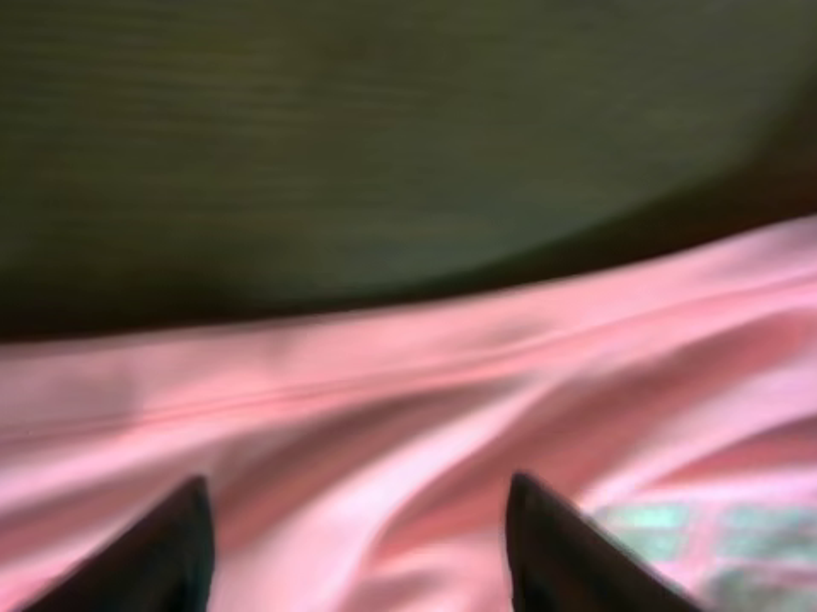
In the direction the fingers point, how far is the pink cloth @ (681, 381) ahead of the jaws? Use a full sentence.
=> The forward distance from the fingertips along the gripper's pointing direction to the pink cloth is 6.3 centimetres.
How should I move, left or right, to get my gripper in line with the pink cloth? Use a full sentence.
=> In the photo, the pink cloth is found to the right of the gripper.
